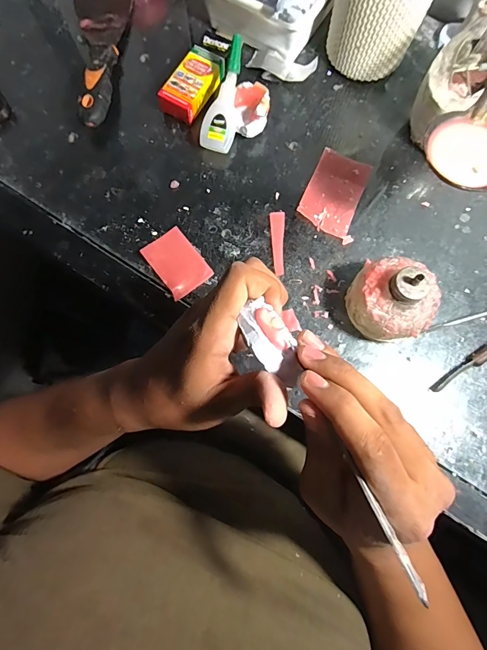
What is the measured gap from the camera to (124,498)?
0.29 meters

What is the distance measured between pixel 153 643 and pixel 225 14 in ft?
1.87

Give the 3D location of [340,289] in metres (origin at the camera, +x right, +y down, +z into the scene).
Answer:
(0.098, -0.035, 0.367)

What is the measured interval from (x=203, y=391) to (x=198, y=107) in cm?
33.0

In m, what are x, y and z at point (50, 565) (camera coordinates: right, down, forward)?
(-0.120, 0.150, 0.227)

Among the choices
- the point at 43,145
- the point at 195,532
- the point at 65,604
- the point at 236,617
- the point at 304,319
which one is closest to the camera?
the point at 65,604

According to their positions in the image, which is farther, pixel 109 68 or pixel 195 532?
pixel 109 68

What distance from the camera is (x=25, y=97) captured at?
41.5 cm

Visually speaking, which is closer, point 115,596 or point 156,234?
point 115,596

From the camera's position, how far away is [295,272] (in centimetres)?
37.2

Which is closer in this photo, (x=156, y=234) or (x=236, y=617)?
(x=236, y=617)

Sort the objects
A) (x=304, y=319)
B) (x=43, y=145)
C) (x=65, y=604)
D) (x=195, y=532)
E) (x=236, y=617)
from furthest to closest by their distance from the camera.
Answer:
(x=43, y=145) → (x=304, y=319) → (x=195, y=532) → (x=236, y=617) → (x=65, y=604)

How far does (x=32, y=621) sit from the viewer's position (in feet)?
0.66

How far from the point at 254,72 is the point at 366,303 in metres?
0.31

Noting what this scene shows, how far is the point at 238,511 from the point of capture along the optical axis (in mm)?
311

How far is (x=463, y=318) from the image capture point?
36.0 cm

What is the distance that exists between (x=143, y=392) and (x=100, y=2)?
0.48 meters

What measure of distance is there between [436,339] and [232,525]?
0.26 metres

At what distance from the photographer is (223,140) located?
38.6 cm

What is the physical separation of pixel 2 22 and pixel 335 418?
1.901 ft

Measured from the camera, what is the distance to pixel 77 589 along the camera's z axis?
0.720 feet

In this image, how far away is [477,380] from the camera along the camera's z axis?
34.7 cm

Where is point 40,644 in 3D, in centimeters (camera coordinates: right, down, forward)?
(-10.7, 16.8, 19.3)
